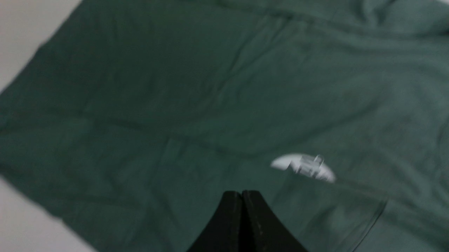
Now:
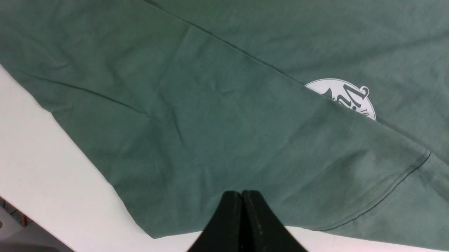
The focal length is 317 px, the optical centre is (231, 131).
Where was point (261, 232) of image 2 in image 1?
on the gripper
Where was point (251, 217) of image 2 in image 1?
on the gripper
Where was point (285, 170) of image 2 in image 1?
hidden
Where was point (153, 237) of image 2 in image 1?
out of view
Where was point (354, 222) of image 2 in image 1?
out of view
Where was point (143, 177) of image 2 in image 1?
out of view
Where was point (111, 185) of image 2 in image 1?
out of view
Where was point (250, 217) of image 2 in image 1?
on the gripper
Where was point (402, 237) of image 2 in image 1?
out of view
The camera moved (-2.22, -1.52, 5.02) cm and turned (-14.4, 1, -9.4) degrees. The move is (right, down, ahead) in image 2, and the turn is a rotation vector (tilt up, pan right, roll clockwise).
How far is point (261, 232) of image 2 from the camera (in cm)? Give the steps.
In image 1: it moves with the camera, so can't triangulate
Depth by eye ≈ 8.5 cm
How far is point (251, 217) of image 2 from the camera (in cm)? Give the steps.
In image 1: it moves with the camera, so can't triangulate
Depth by eye ≈ 9.3 cm
